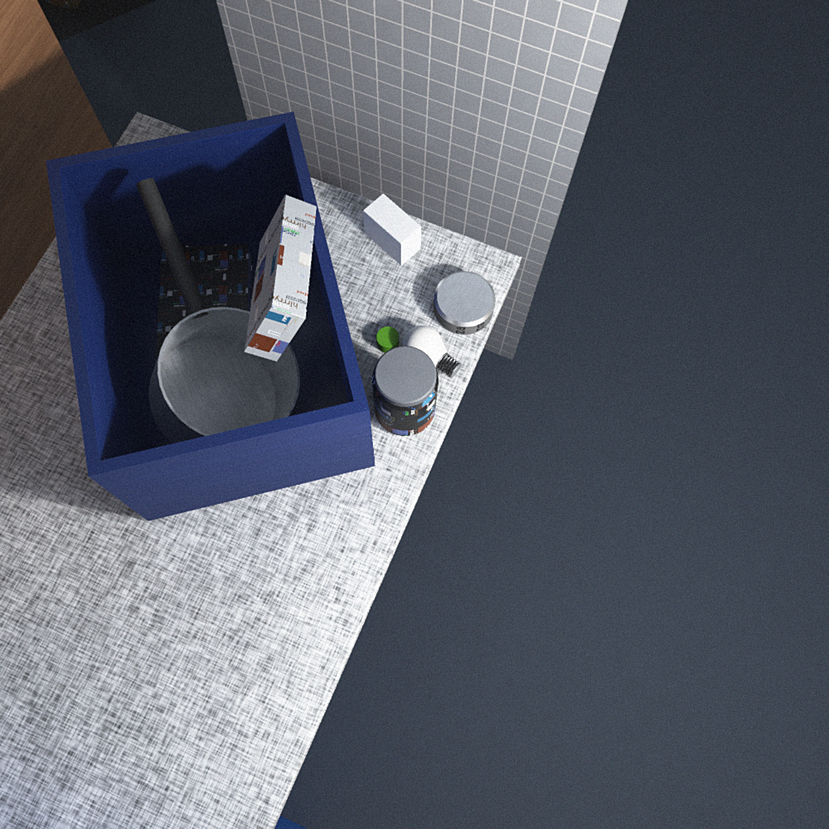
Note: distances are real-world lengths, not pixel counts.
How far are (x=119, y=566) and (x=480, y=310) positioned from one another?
57.7 centimetres

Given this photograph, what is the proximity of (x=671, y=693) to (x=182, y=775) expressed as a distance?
1.294 meters

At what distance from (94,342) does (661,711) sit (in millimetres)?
1525

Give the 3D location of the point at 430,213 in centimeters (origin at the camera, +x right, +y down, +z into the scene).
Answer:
(3.3, -41.2, 172.6)

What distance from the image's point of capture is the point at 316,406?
44.68 inches

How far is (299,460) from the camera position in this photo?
1006mm

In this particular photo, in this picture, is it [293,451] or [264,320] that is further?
[293,451]

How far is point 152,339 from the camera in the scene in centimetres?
116.4

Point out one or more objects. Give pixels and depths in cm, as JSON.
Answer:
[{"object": "jar", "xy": [404, 390], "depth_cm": 101.4}, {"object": "can", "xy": [463, 302], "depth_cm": 115.4}]

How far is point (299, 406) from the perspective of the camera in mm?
1134

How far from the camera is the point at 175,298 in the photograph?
1148 millimetres

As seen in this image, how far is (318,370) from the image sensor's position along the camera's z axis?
115.2cm

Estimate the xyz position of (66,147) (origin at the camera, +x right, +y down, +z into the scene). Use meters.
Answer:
(-0.553, -0.424, 1.339)

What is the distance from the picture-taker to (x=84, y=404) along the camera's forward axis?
901mm

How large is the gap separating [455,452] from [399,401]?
111.4cm

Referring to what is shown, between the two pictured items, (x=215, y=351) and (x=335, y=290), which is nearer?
(x=335, y=290)

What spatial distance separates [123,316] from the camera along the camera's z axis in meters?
1.155

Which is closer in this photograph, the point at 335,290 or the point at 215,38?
the point at 335,290
